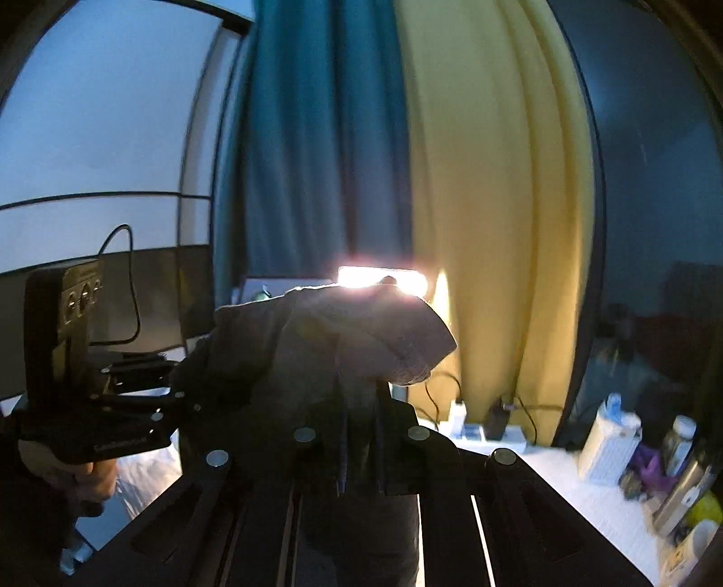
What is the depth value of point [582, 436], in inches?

roughly 15.4 inches

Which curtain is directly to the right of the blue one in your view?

the yellow curtain

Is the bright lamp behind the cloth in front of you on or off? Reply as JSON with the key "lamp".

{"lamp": "on"}

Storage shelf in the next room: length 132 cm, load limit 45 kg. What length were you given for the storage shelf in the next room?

132 cm

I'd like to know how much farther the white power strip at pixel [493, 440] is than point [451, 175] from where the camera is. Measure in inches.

roughly 2.5 inches

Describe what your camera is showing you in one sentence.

A dark piece of cloth is held up by black grippers in front of a bright light, with blue and yellow curtains behind and a white surface holding bottles and other items on the right.

